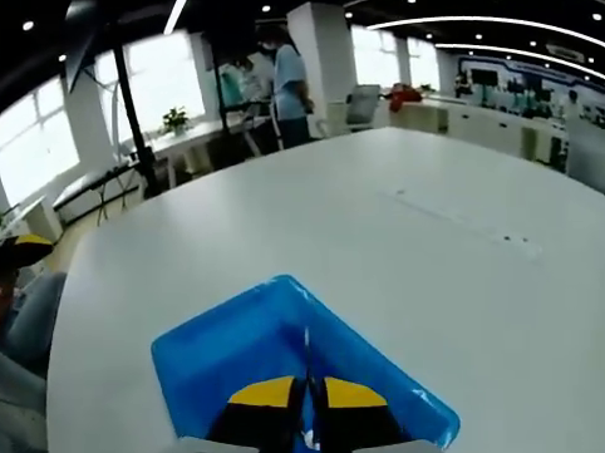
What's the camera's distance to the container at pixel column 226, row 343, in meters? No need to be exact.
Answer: 0.19 meters
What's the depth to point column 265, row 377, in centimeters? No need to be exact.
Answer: 18 centimeters
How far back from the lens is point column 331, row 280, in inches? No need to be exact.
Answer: 11 inches
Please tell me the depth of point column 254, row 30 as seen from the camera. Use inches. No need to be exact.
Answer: 54 inches
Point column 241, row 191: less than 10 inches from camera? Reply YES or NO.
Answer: NO
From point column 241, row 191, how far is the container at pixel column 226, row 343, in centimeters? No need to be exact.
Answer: 39 centimeters
